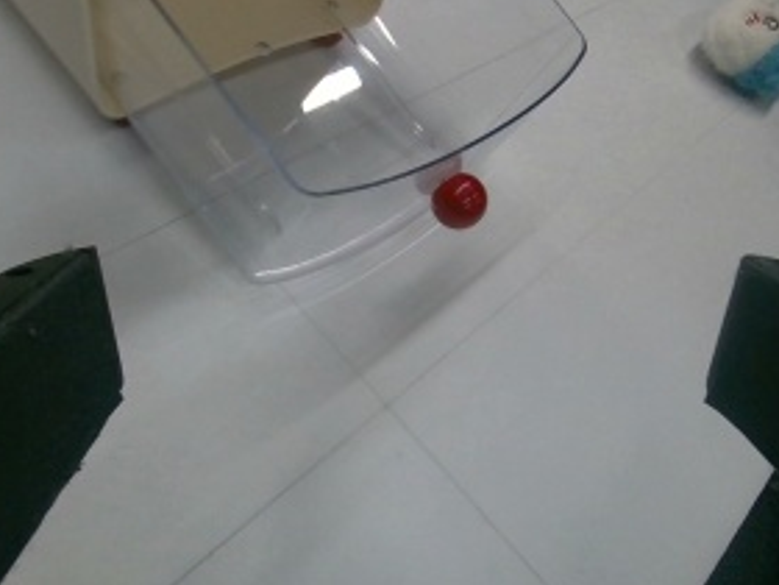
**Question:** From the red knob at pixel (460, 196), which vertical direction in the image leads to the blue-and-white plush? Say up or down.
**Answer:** up

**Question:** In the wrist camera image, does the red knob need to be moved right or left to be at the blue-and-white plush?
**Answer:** right

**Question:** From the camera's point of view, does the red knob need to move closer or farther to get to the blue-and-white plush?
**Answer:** farther

